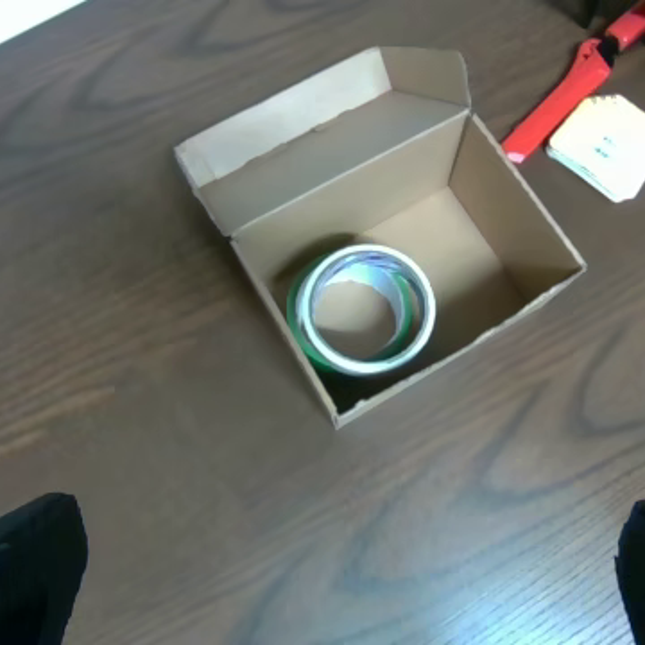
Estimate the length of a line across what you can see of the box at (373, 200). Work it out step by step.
True size ~ 26.2 cm
Opposite edges: (303, 83), (464, 352)
Size in pixels = sqrt((464 - 303)**2 + (352 - 83)**2) = 313 px
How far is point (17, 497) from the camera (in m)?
0.438
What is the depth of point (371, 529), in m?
0.430
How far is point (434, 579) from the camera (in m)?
0.421
